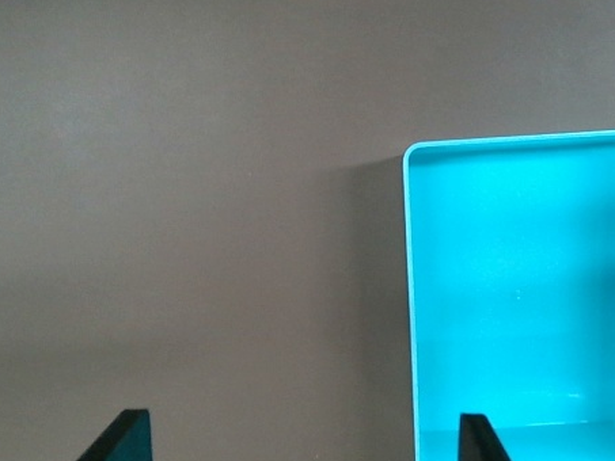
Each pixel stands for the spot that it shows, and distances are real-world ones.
**Question:** Say how far the point at (x=216, y=206) is from the point at (x=407, y=355).
**Answer:** I'd say 250 mm.

**Question:** Estimate, in the real 3D scene, the distance from the point at (x=535, y=190) to the point at (x=420, y=4).
**Answer:** Around 212 mm.

**Question:** what is distance between the point at (x=148, y=6) and the point at (x=97, y=308)
**Answer:** About 309 mm.

**Question:** At what distance from the camera does the point at (x=407, y=355) appear?
**Answer:** 541 mm.

**Question:** How far from the camera would you say the point at (x=535, y=190) is?
**Answer:** I'd say 506 mm.

**Question:** How much distance separates the camera from the point at (x=183, y=109)?
**Answer:** Its depth is about 525 mm.

**Question:** Need depth of the point at (x=420, y=4) from the camera.
**Answer:** Estimated at 491 mm.

**Question:** Where along the depth axis is the point at (x=97, y=308), counting from the camera?
**Answer:** 564 mm.

